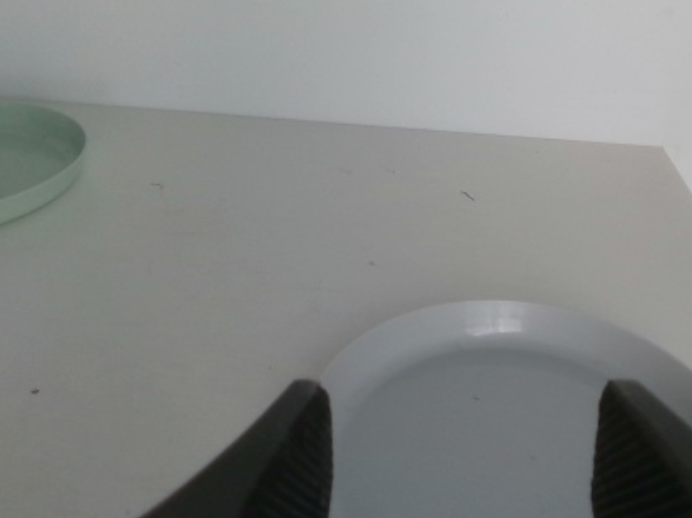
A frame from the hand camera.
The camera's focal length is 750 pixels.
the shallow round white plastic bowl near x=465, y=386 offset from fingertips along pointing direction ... 21.0 centimetres
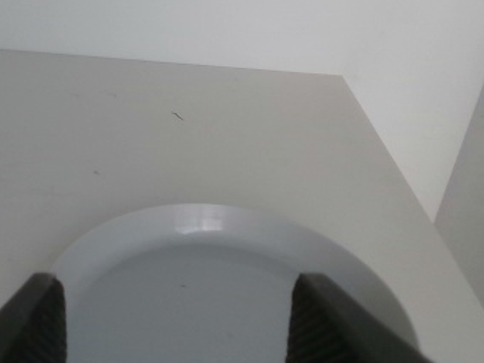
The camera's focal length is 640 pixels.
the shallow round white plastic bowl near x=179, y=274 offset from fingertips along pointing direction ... 21.4 centimetres
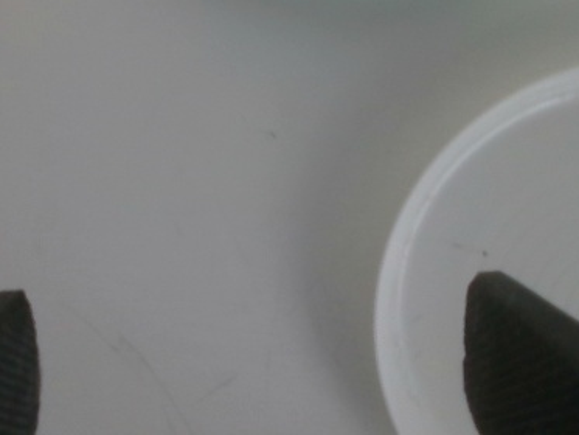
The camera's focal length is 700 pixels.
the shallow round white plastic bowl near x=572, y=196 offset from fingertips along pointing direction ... 12.4 centimetres
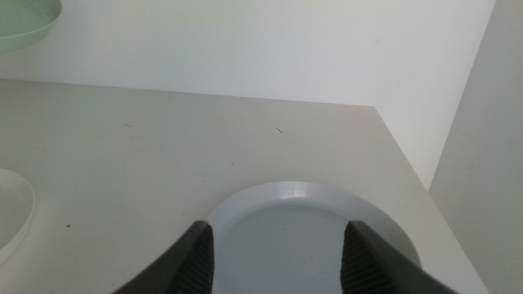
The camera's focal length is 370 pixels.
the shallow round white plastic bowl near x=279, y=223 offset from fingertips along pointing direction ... 21.1 centimetres
